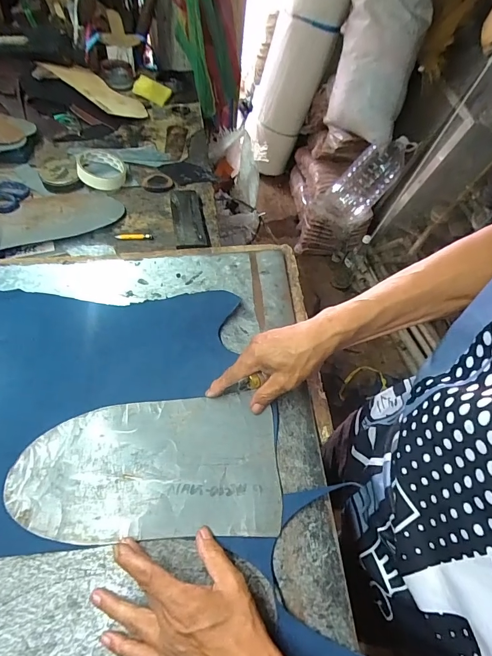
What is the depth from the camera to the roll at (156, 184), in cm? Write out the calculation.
Edge pixels: (142, 183), (174, 183)
Physical span across the line of sight ≈ 6.2 cm
Span in pixels = 174 - 142 = 32 px
Focal length ≈ 380 px
Distance = focal length * physical span / span in pixels = 380 * 6.2 / 32 = 73.6 cm
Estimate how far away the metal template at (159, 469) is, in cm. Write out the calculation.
Edge pixels: (5, 481), (278, 466)
Physical span across the line of sight ≈ 30.3 cm
Span in pixels = sqrt((278 - 5)^2 + (481 - 466)^2) = 273 px
Distance = focal length * physical span / span in pixels = 380 * 30.3 / 273 = 42.2 cm
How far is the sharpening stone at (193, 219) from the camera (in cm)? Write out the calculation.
Edge pixels: (185, 190), (193, 248)
Physical span across the line of sight ≈ 10.5 cm
Span in pixels = sqrt((193 - 185)^2 + (248 - 190)^2) = 59 px
Distance = focal length * physical span / span in pixels = 380 * 10.5 / 59 = 67.6 cm
